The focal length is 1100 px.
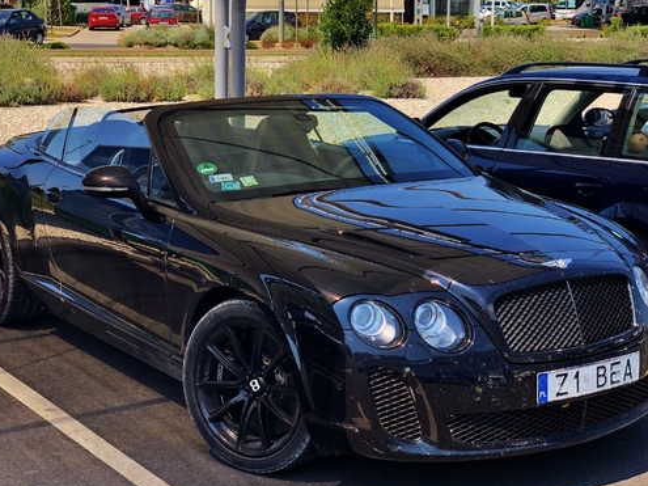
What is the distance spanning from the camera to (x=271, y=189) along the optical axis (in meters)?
5.38

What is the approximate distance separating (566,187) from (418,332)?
316cm

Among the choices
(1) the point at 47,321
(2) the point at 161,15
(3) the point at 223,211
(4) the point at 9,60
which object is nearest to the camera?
(3) the point at 223,211

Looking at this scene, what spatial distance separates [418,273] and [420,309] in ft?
0.57

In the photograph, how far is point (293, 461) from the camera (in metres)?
4.51

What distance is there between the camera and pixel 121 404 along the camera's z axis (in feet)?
18.4

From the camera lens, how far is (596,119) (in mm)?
7776

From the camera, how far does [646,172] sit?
661 cm

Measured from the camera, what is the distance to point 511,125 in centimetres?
754

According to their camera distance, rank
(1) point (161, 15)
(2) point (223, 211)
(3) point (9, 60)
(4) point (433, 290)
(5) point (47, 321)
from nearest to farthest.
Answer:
(4) point (433, 290) < (2) point (223, 211) < (5) point (47, 321) < (3) point (9, 60) < (1) point (161, 15)

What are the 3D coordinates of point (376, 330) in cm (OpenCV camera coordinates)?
(20, 33, 418)

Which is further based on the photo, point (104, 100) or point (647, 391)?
point (104, 100)

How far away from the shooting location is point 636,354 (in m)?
4.55

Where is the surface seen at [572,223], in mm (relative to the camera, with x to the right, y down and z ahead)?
(1152, -91, 5093)

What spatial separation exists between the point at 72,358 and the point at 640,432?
3203 millimetres

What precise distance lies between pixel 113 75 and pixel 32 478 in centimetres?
1541

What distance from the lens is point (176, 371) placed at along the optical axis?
518cm

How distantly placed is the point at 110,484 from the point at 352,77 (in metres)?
16.8

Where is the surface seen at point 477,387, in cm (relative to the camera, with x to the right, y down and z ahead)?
(58, 54, 415)

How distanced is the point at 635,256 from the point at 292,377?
1.67 m

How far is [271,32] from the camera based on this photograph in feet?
157

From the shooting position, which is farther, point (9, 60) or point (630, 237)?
point (9, 60)

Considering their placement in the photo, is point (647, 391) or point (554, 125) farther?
point (554, 125)
